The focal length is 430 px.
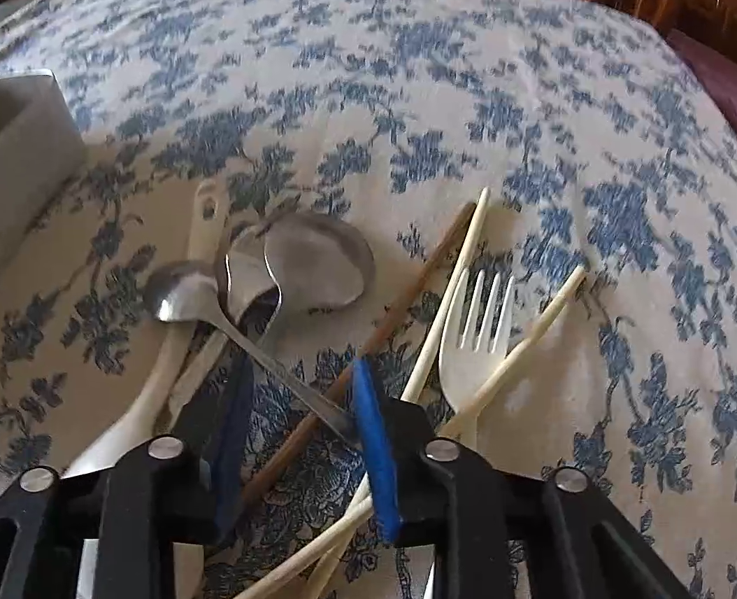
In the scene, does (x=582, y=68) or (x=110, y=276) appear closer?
(x=110, y=276)

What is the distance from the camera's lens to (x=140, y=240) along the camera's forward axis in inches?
6.86

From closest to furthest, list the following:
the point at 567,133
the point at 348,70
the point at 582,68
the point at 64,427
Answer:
the point at 64,427
the point at 567,133
the point at 348,70
the point at 582,68

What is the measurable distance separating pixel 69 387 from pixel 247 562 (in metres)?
0.094

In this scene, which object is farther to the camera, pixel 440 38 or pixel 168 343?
pixel 440 38

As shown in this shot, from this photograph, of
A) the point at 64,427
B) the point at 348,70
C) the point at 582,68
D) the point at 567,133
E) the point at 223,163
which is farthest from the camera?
the point at 582,68

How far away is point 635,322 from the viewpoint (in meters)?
0.167

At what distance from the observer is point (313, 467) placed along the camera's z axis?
13.1 centimetres

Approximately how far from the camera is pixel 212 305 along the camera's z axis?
15.0 cm

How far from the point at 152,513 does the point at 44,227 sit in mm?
189

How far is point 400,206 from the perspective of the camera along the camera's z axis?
0.193 m

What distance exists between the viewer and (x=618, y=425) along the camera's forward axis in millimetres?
142

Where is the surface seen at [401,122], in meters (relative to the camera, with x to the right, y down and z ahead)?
(0.021, -0.099, 0.229)

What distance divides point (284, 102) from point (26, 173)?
0.509 ft

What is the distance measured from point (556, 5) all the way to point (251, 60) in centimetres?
39.3

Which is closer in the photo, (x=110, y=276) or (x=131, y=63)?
(x=110, y=276)

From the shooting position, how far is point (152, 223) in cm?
18.0

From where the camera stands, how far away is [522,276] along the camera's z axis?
0.580ft

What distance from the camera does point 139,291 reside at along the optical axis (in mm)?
160

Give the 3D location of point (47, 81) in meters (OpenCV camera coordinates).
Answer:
(-0.173, -0.119, 0.165)

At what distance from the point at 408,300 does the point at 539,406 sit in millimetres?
65

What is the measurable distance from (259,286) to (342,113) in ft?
0.441

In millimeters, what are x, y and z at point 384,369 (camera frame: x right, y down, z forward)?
(6, 24, 151)
